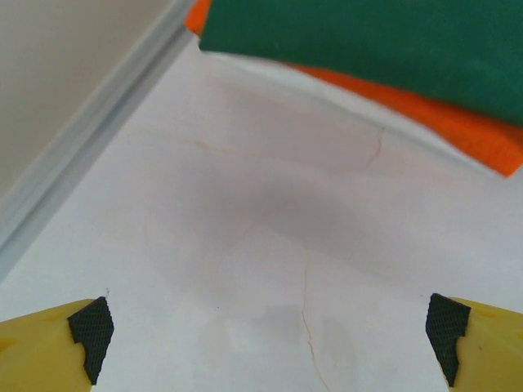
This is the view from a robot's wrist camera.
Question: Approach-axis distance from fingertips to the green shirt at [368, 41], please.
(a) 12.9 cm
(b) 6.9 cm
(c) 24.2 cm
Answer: a

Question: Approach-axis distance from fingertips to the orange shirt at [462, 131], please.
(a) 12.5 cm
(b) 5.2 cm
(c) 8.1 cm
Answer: a

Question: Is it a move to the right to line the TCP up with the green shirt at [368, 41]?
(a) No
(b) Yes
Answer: b

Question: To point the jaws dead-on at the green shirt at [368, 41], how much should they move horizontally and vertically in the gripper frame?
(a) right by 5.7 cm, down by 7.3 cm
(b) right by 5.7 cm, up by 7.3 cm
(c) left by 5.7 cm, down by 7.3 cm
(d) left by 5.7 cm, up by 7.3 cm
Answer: b

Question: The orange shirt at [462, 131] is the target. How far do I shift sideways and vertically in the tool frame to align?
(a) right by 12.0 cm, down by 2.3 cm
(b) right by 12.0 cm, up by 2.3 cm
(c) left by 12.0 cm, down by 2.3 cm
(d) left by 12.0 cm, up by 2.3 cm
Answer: b

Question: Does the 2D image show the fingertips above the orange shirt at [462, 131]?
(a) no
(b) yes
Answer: a

